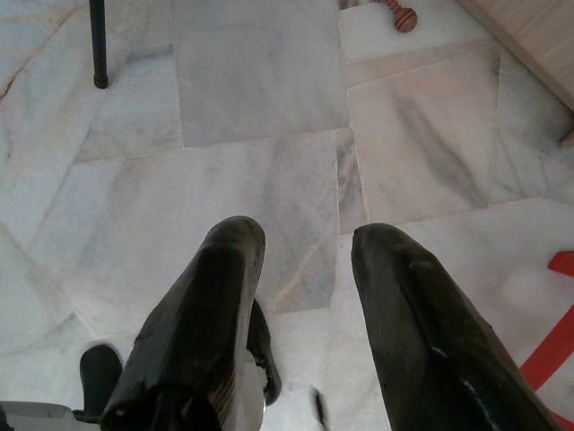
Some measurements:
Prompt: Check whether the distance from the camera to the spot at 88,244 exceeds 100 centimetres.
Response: No.

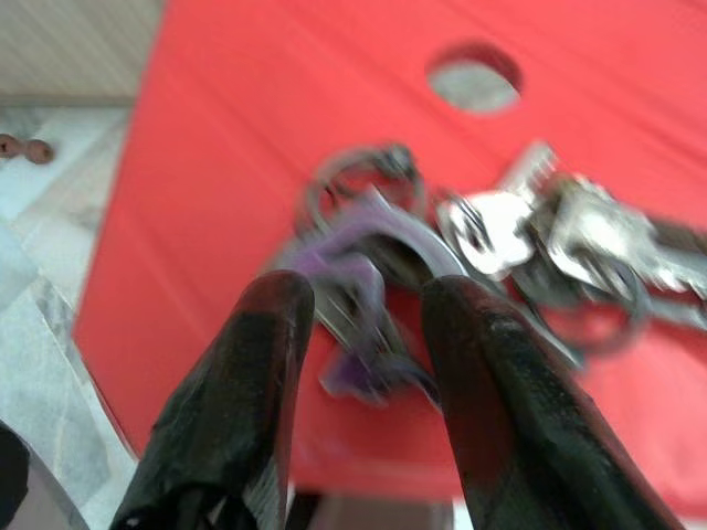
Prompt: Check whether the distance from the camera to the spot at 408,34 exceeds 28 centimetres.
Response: No.

